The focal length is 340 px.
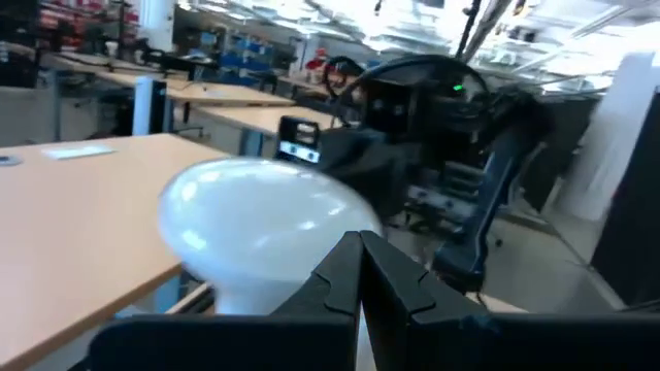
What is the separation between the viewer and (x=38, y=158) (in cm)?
89.8

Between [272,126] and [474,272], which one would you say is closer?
[474,272]

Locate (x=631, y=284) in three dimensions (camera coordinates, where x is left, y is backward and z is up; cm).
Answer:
(-230.1, -254.1, -74.5)

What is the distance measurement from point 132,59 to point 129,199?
3.122m

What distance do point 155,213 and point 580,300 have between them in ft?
10.257

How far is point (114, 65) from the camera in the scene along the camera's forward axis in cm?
285.3

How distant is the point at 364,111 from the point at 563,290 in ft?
10.537

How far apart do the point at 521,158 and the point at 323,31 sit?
190.54 inches

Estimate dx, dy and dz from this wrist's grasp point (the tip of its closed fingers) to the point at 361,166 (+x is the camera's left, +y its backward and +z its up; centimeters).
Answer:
(-1.0, -11.9, 3.4)

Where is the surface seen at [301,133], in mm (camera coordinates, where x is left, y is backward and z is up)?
(27, -292, 48)

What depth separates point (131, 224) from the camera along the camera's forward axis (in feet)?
2.310

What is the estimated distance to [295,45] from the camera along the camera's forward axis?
488.4 centimetres

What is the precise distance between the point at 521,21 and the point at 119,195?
516.3 cm

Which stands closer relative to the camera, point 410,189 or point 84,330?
point 410,189

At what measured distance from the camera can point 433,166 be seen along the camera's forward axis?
0.247m

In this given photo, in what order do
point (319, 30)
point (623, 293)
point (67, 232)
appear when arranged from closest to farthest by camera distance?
1. point (67, 232)
2. point (623, 293)
3. point (319, 30)

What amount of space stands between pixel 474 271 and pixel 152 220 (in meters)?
0.673

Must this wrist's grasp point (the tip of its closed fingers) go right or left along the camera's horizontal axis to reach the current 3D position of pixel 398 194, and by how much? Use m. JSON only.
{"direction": "right", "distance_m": 0.037}

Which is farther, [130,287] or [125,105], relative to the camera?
[125,105]

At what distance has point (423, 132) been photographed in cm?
26.4

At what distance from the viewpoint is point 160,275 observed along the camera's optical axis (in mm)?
579

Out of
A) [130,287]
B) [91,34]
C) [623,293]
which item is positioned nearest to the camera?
[130,287]

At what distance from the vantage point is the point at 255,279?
120 mm

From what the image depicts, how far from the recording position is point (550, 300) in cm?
251.5

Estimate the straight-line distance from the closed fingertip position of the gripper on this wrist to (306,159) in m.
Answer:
0.186

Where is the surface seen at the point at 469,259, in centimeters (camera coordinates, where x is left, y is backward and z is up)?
(-23.8, -57.5, -12.3)

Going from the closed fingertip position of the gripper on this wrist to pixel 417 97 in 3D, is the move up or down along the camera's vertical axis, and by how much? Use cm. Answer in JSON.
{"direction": "up", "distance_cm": 8.7}
